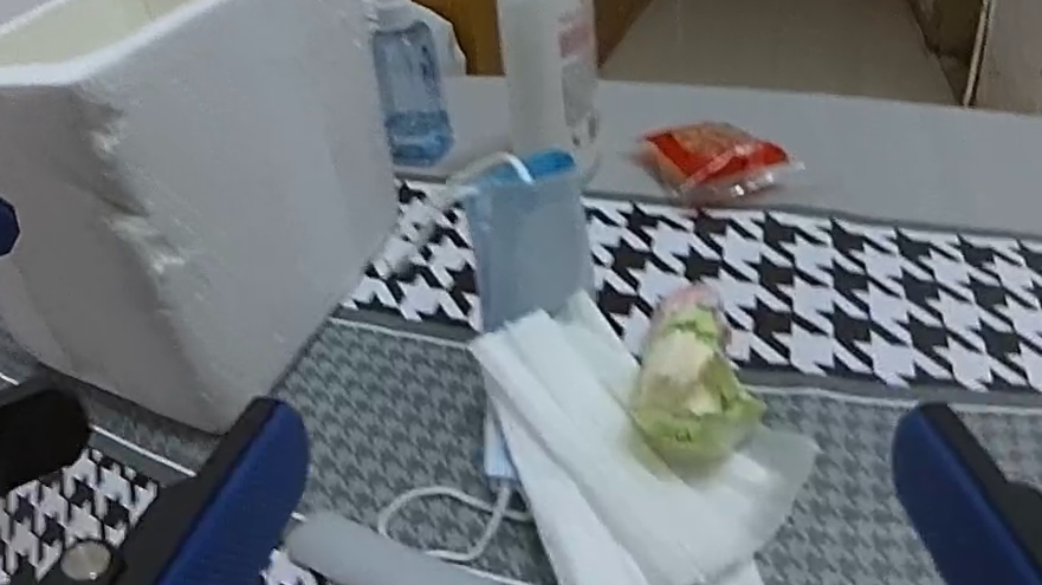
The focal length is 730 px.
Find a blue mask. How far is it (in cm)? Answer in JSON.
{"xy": [532, 245], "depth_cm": 26.0}
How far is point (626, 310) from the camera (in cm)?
32.5
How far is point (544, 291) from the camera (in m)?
0.28
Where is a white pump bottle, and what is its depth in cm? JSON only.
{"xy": [548, 34], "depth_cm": 35.5}
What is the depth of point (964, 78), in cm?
229.8
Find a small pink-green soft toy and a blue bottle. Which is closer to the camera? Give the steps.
Small pink-green soft toy: pixel (693, 381), depth ≈ 23.0 cm
Blue bottle: pixel (408, 80), depth ≈ 42.8 cm
Compare the depths: 23.0 < 42.8
Answer: small pink-green soft toy
